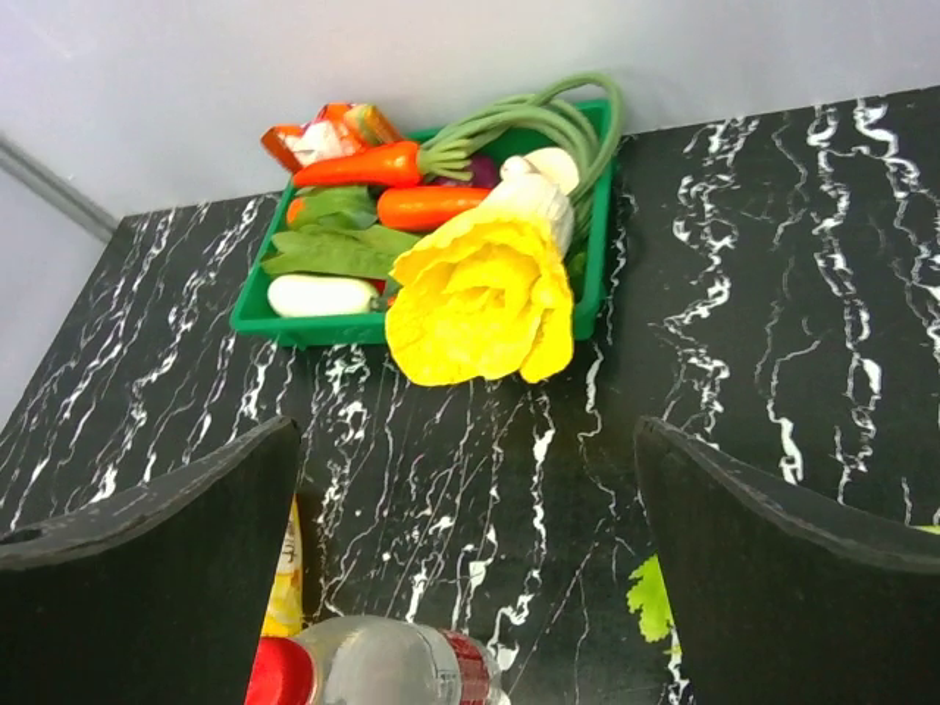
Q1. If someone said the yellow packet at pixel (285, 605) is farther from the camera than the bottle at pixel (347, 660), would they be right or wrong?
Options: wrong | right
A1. right

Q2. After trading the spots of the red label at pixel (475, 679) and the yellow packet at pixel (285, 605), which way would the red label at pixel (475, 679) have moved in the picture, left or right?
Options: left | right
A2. left

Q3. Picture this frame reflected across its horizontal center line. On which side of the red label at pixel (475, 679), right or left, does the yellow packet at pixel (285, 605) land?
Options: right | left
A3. left

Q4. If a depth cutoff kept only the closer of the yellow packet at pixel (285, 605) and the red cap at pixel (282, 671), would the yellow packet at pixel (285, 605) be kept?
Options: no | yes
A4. no

